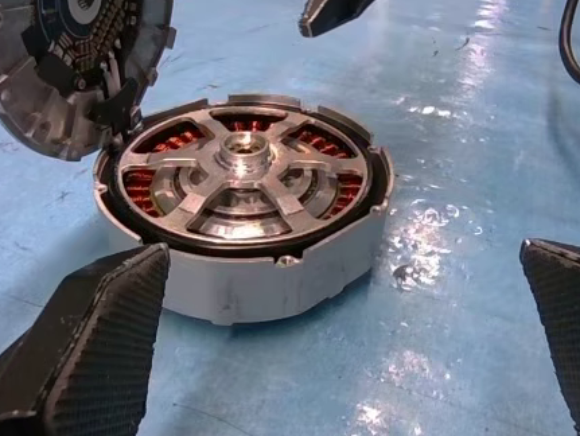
> The lid near (59,6) is how far from the camera? Tell me briefly.
About 5.6 inches from the camera.
> From the camera, how far is the spot at pixel (253,420)? Tell me briefly.
Estimated at 5.3 inches.
> Tell me the distance between the spoked rotor near (244,167) and the motor housing near (264,275). Tell me briefly.
Close to 1.9 inches.
> distance camera the motor housing near (264,275)
Tell me briefly.
Roughly 5.4 inches from the viewpoint.
> Work out how far the spoked rotor near (244,167) is from the camera's viewpoint. Tell me briefly.
I'd say 6.8 inches.
> depth from camera for the spot at pixel (178,407)
Tell me briefly.
Approximately 5.4 inches.
